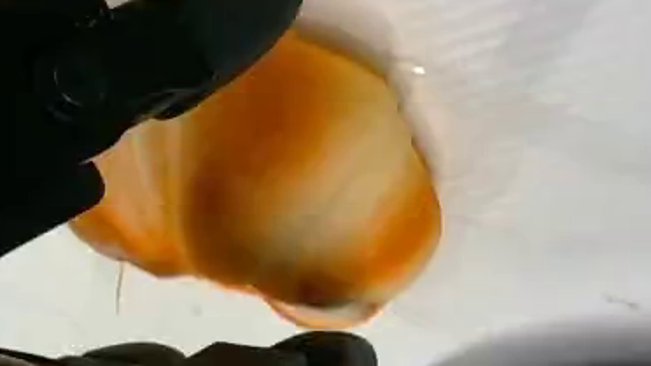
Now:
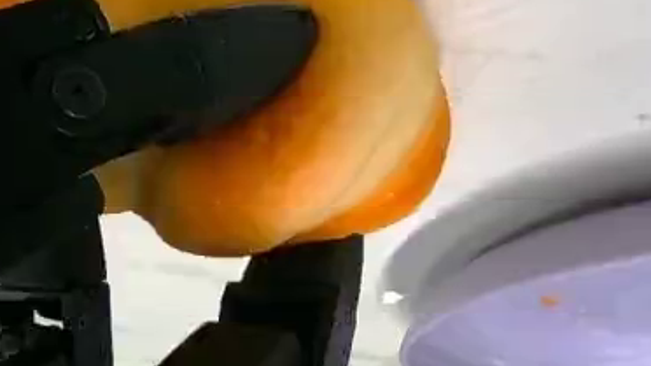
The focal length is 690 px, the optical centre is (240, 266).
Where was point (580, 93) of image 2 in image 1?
[558, 272]
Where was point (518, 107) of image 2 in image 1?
[511, 275]
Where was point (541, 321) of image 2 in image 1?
out of view
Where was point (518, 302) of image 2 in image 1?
out of view
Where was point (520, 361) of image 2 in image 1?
out of view
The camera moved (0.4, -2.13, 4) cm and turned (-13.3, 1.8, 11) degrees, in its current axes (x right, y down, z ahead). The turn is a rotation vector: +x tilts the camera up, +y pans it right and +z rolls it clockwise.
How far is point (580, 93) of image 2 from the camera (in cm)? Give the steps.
Match in image 1: (558, 272)
Lens distortion: small
Corrected for the turn = (558, 272) rotated by (13.3, -1.8, -11) degrees = (523, 50)
Shift in x = 523 - 580 = -57 px
Pixels from centre = 523 - 240 = 283 px
Depth = (focal length · move right - pixels from centre · move ahead) / shift = (690 · 0.4 - 283 · 4) / (-57) = (276 - 1132) / (-57) = -856 / (-57) = 15.0 cm
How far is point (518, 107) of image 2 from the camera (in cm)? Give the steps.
Match in image 1: (511, 275)
Lens distortion: small
Corrected for the turn = (511, 275) rotated by (13.3, -1.8, -11) degrees = (476, 62)
Shift in y = 62 - 107 = -45 px
Pixels from centre = 62 - 266 = -204 px
Depth = (focal length · move down - pixels from centre · move ahead) / shift = (690 · (-2.13) - (-204) · 4) / (-45) = (-1469.7 - (-816)) / (-45) = -653.7 / (-45) = 14.5 cm
